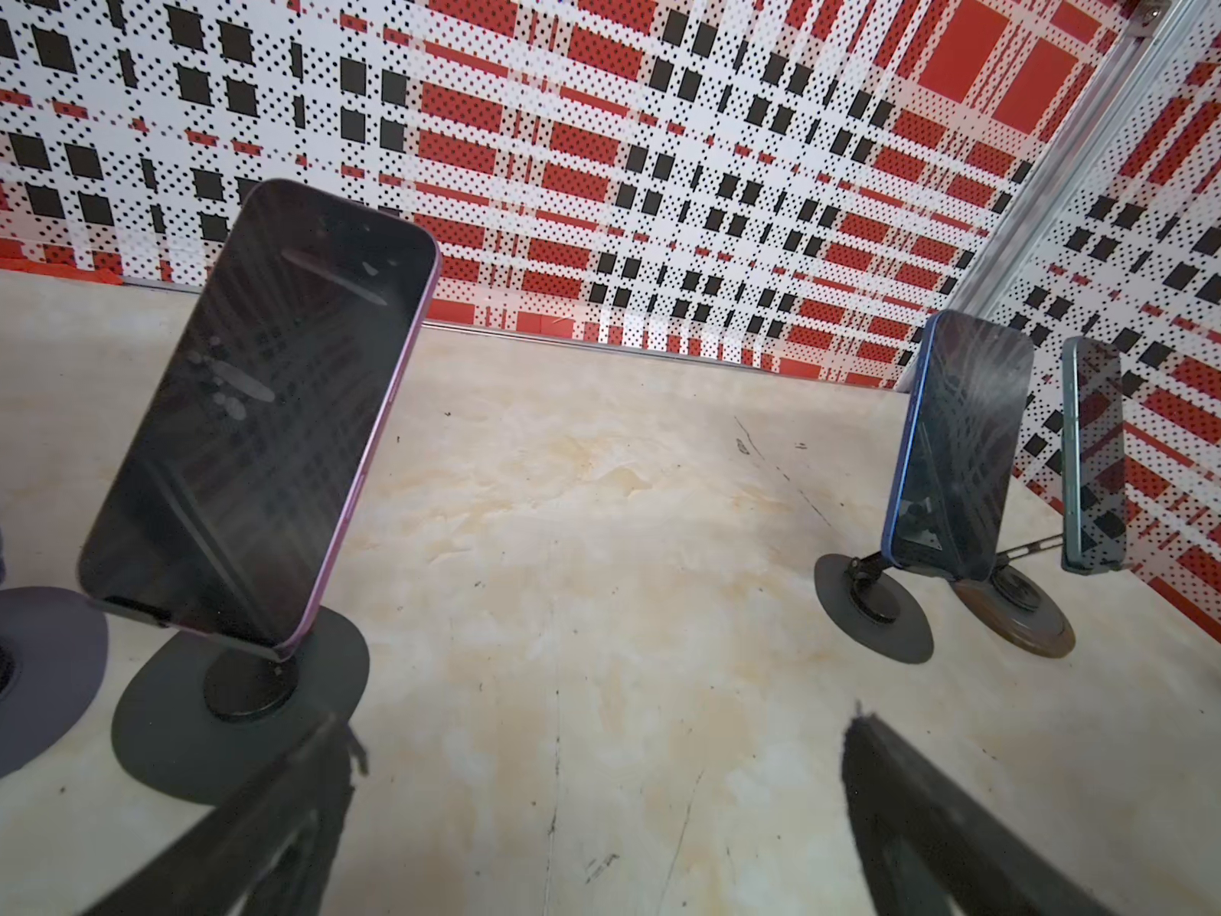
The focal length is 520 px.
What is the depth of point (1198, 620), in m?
0.507
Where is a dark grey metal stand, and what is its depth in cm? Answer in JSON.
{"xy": [211, 710], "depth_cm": 20.0}
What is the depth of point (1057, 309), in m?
0.629
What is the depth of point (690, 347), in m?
0.671
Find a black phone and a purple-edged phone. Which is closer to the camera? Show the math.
Black phone: at (971, 371), depth ≈ 31.1 cm
Purple-edged phone: at (211, 547), depth ≈ 16.6 cm
Compare the depths: 16.6 < 31.1
Closer to the camera: purple-edged phone
